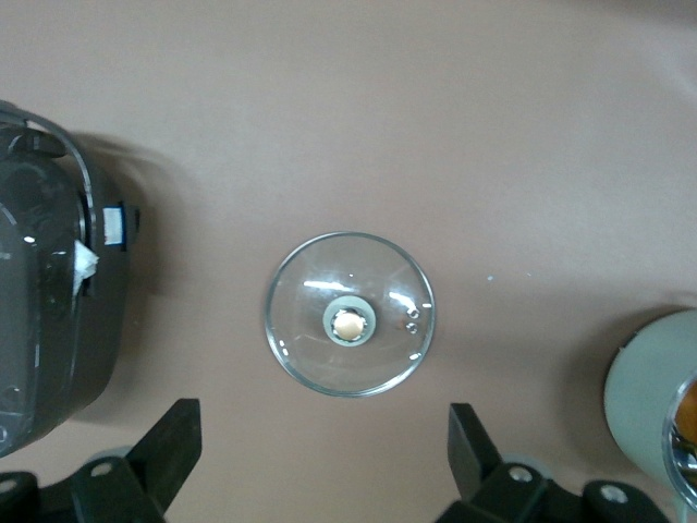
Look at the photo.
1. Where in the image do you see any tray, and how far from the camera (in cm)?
No tray in view, so I can't say.
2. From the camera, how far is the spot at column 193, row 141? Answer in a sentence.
The spot at column 193, row 141 sits about 58.5 cm away.
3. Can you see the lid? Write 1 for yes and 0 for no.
1
